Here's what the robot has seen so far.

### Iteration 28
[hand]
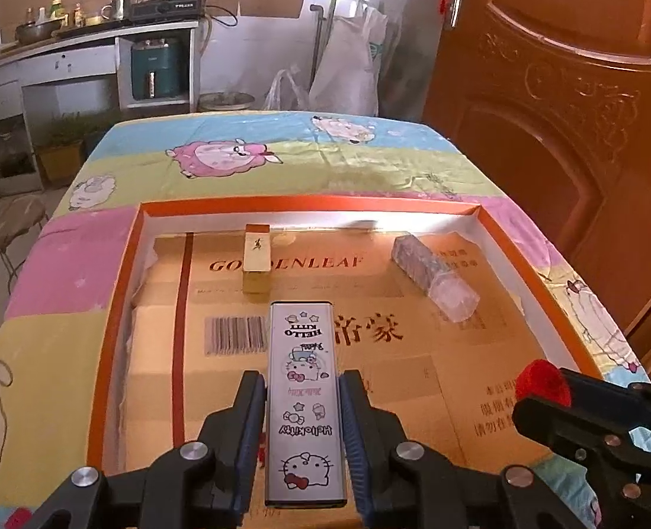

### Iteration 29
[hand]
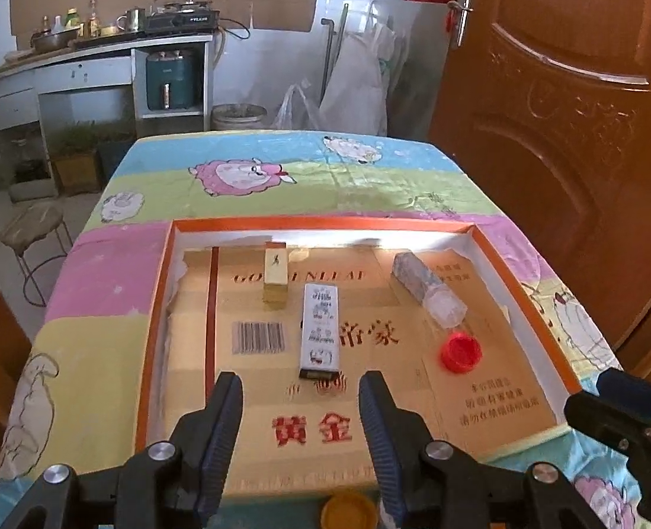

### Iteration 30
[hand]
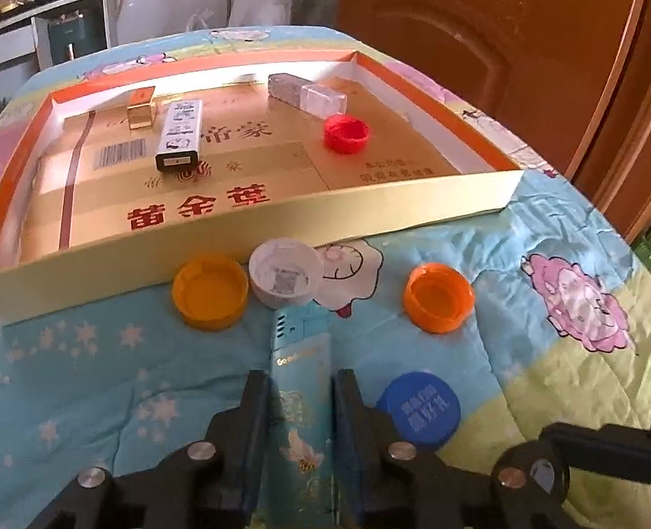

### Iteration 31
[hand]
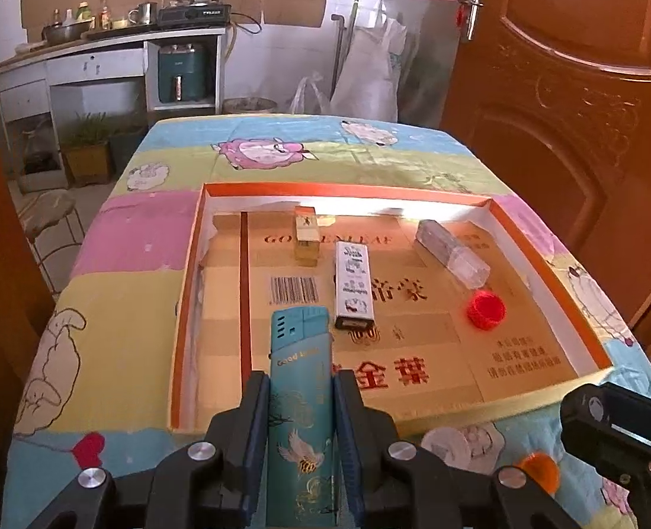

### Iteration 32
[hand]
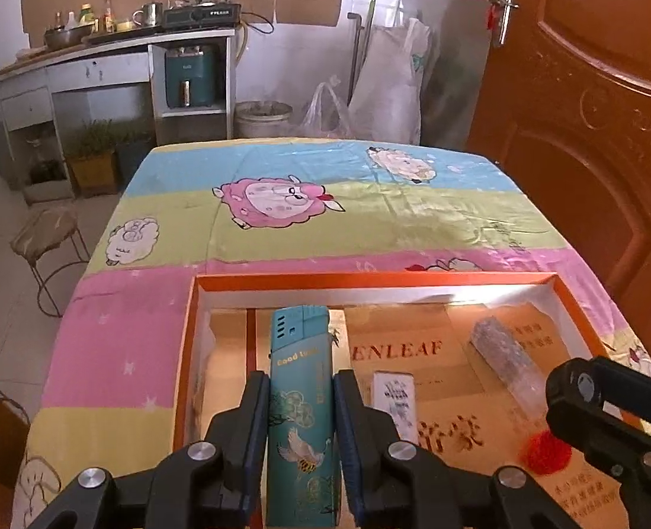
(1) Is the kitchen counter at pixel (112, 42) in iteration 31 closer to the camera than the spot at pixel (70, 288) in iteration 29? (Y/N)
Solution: N.

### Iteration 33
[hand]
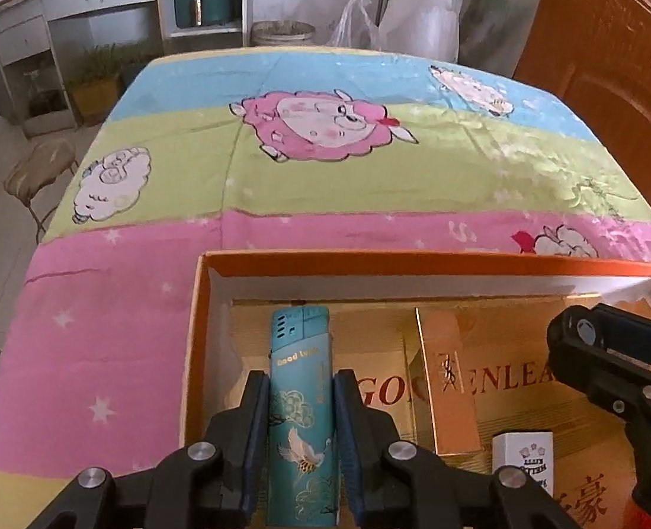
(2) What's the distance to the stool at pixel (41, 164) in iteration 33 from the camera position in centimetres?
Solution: 77.0 centimetres.
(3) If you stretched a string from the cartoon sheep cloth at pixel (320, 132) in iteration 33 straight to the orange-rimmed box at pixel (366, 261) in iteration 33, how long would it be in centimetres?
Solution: 14.1 centimetres.
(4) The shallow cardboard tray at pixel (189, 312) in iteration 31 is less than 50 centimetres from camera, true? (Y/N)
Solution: Y.
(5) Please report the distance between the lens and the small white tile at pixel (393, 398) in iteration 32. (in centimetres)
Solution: 19.2 centimetres.
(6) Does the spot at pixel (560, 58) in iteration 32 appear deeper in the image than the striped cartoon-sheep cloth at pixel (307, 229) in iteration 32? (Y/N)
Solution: Y.
